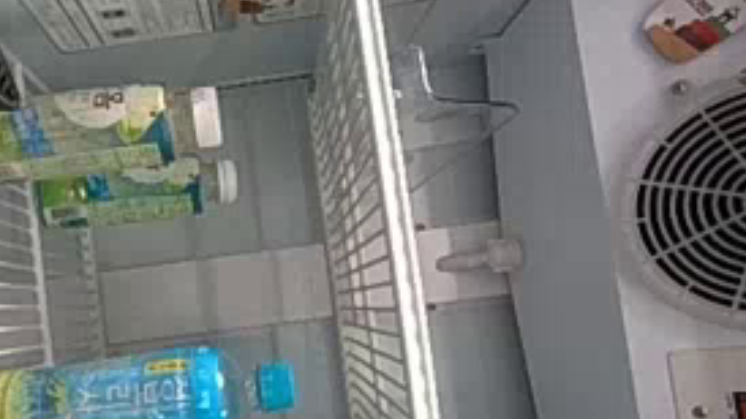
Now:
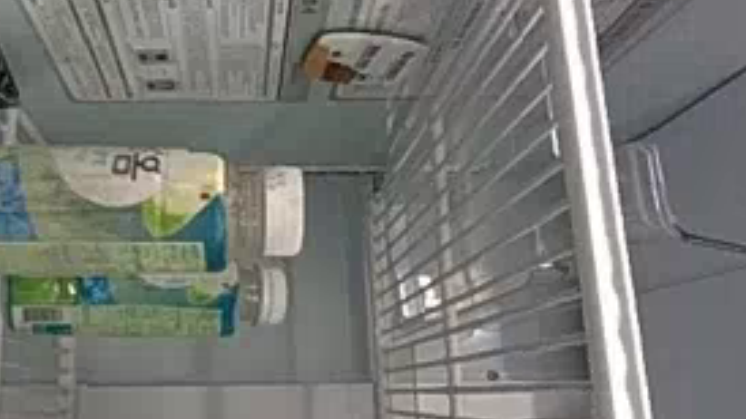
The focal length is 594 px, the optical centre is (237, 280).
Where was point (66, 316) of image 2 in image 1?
[82, 212]
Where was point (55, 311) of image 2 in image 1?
[74, 209]
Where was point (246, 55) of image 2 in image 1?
[181, 4]
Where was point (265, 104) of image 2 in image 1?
[206, 35]
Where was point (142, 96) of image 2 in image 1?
[112, 42]
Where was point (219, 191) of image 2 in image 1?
[161, 109]
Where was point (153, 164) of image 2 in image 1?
[119, 97]
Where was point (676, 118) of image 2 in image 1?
[529, 2]
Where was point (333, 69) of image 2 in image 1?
[246, 5]
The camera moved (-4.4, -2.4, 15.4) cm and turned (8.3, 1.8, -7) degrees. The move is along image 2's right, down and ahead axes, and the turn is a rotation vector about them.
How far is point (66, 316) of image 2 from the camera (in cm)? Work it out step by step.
Match in image 1: (82, 212)
Lens distortion: small
Without the rotation = (82, 212) rotated by (-8.3, -1.8, 7) degrees = (68, 278)
Disparity in y = 278 − 316 = -38 px
Pixels from centre = 278 − 280 = -2 px
Depth = (focal length × move down − pixels from centre × move ahead) ÷ disparity = (594 × (-2.4) − (-2) × 15.4) ÷ (-38) = (-1425.6 − (-30.8)) ÷ (-38) = -1394.8 ÷ (-38) = 36.7 cm
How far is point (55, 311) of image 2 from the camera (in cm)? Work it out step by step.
Match in image 1: (74, 209)
Lens distortion: small
Without the rotation = (74, 209) rotated by (-8.3, -1.8, 7) degrees = (60, 274)
Disparity in y = 274 − 311 = -37 px
Pixels from centre = 274 − 280 = -6 px
Depth = (focal length × move down − pixels from centre × move ahead) ÷ disparity = (594 × (-2.4) − (-6) × 15.4) ÷ (-37) = (-1425.6 − (-92.4)) ÷ (-37) = -1333.2 ÷ (-37) = 36.0 cm
